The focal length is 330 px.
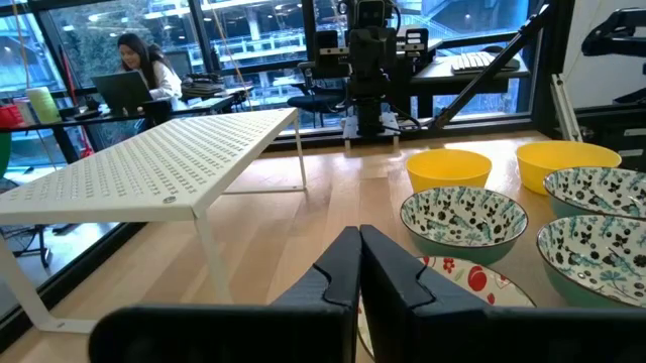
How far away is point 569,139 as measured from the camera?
2.025 ft

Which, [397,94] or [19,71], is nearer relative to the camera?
[397,94]

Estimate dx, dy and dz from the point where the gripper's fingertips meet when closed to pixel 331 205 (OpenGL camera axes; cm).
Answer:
(-0.1, -1.3, -40.5)

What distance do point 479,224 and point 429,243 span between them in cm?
10.1

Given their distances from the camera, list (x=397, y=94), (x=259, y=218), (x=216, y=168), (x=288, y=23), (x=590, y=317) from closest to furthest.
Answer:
1. (x=590, y=317)
2. (x=216, y=168)
3. (x=259, y=218)
4. (x=397, y=94)
5. (x=288, y=23)

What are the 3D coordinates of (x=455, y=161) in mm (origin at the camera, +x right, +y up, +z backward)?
(200, 36, -502)

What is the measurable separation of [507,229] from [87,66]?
13.194 feet

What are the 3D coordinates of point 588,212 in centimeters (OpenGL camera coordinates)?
(25.4, -2.6, -31.2)

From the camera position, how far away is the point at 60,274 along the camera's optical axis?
388 millimetres

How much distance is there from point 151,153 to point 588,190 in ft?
1.714

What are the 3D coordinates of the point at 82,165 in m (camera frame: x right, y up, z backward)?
(-0.275, 0.022, -0.365)

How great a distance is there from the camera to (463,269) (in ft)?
0.915

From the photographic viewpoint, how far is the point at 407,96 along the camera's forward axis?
1176mm

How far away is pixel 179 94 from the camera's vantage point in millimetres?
2150

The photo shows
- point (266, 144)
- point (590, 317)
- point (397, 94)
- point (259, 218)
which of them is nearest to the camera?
point (590, 317)

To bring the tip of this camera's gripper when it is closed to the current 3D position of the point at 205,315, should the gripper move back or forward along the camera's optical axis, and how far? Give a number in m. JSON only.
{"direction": "back", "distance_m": 0.074}

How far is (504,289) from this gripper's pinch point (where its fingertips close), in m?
0.220

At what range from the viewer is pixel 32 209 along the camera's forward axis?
26.9 cm

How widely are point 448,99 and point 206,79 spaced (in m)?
1.797

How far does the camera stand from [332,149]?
0.754 m

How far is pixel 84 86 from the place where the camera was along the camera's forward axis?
10.696 ft

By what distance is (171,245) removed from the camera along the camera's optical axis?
0.460m

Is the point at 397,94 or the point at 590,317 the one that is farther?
the point at 397,94

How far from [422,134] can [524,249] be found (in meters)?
0.418

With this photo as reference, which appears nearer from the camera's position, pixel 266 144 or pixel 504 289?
pixel 504 289

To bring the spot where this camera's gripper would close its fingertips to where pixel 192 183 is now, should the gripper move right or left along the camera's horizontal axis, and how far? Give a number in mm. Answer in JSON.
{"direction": "left", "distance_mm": 123}

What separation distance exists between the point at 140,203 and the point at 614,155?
1.846 ft
